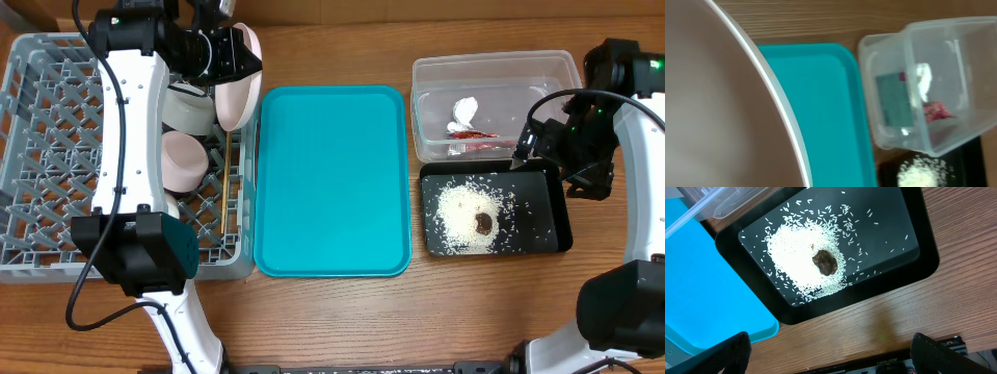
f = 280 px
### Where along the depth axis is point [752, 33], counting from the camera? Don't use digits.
Thirty-five centimetres

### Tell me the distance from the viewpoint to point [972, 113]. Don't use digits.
Fifty-eight centimetres

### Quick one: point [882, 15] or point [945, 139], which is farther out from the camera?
Point [882, 15]

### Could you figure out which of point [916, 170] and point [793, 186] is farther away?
Point [916, 170]

